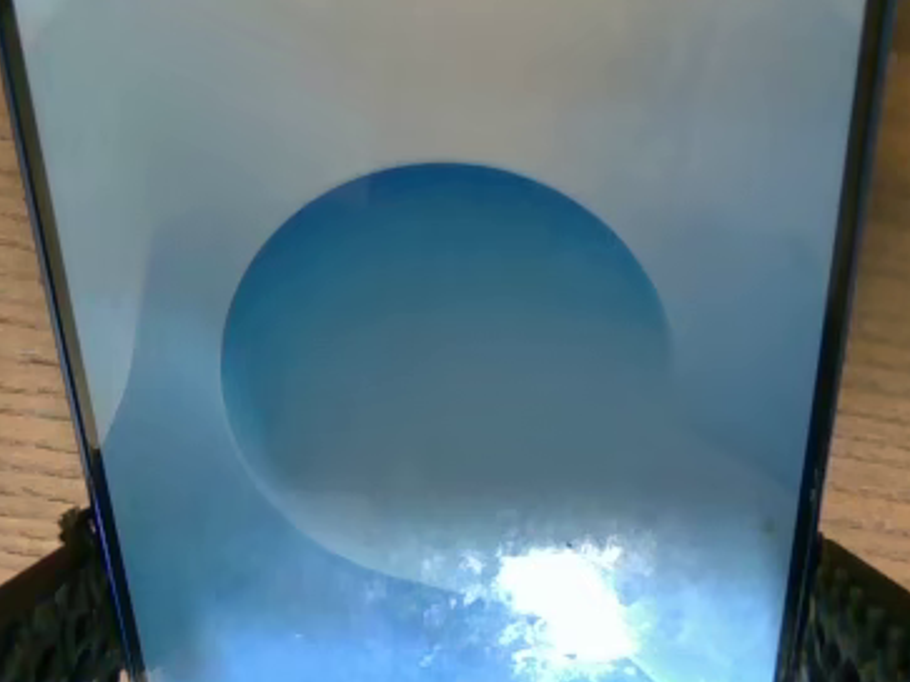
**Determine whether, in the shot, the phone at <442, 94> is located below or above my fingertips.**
above

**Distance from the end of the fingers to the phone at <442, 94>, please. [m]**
0.057

